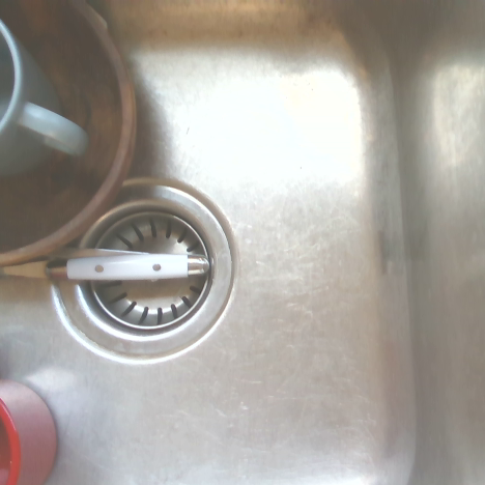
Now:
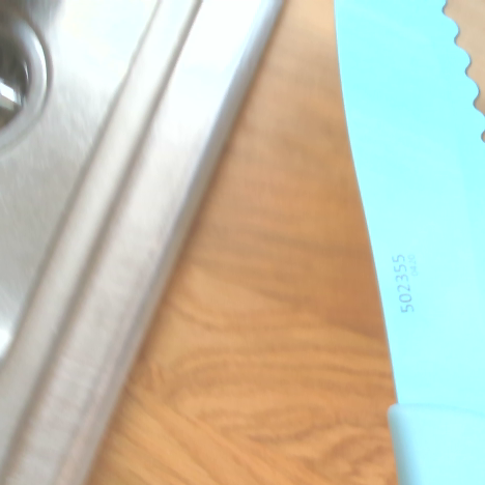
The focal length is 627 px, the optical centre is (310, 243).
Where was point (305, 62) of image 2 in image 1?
out of view
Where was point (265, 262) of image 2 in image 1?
out of view
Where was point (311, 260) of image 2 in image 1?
out of view
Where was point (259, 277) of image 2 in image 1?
out of view
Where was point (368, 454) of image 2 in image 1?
out of view
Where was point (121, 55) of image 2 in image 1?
out of view
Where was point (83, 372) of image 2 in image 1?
out of view
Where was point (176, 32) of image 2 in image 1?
out of view
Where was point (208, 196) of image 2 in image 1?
out of view
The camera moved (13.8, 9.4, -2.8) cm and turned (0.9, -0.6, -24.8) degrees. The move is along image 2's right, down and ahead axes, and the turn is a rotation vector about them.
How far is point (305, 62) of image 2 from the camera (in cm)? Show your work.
In image 1: out of view, so can't triangulate
Depth ≈ 23.6 cm
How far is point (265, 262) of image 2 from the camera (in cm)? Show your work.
In image 1: out of view, so can't triangulate
Depth ≈ 23.1 cm
